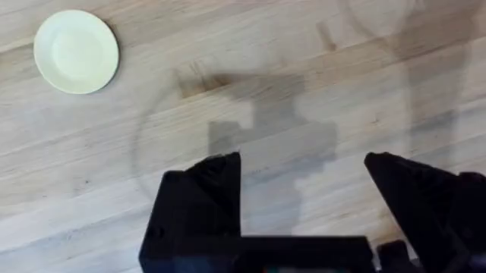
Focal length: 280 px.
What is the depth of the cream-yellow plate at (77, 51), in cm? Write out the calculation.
True span ~ 12.0 cm
Edges: (33, 52), (119, 52)
Span in the image = 119 - 33 = 86 px
Distance = focal length * true span / span in the image = 280 * 12.0 / 86 = 39.1 cm
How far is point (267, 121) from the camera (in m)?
0.415
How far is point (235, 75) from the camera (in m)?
0.405
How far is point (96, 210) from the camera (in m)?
0.421
